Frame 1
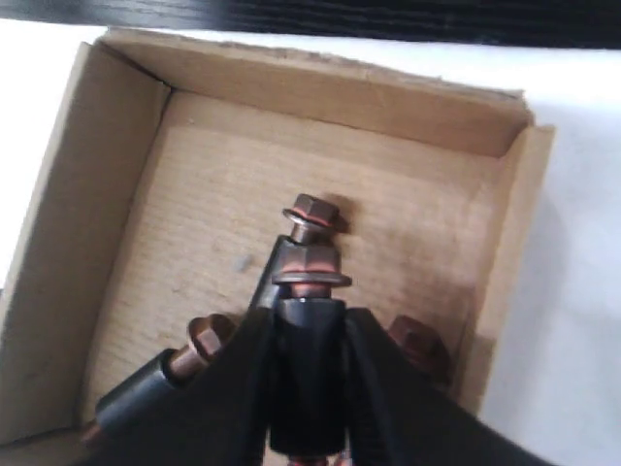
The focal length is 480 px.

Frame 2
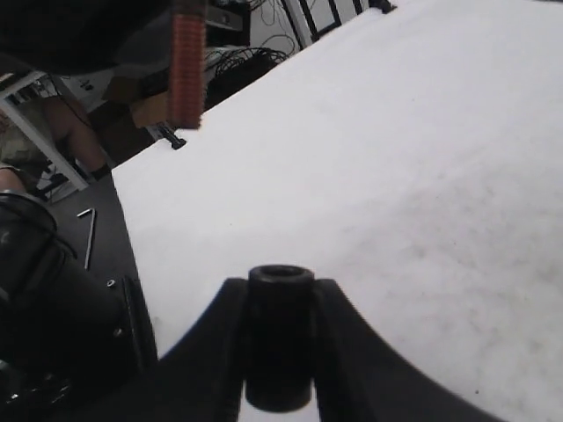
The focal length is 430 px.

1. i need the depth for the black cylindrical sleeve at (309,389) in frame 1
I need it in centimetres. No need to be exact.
10
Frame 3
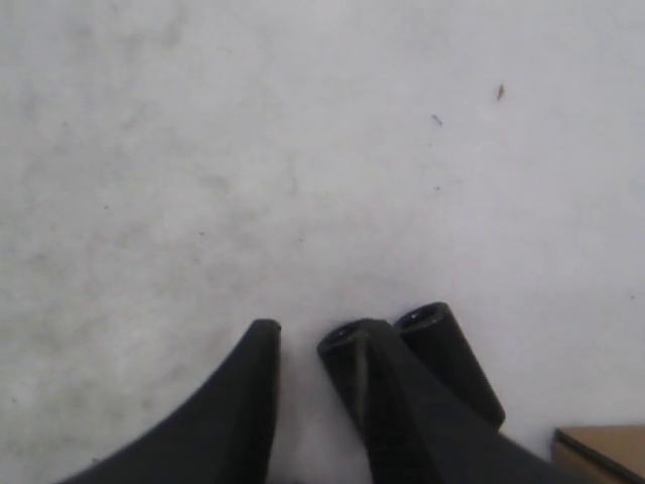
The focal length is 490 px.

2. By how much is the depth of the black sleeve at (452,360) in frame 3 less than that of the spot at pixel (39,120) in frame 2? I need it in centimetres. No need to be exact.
167
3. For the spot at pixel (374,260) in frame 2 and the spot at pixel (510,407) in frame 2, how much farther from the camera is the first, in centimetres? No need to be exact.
11
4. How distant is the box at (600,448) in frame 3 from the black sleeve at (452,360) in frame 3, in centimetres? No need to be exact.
5
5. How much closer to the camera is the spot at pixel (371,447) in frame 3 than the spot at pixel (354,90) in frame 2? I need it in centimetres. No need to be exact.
47
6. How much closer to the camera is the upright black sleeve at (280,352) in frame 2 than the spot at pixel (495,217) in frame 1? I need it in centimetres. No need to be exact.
4
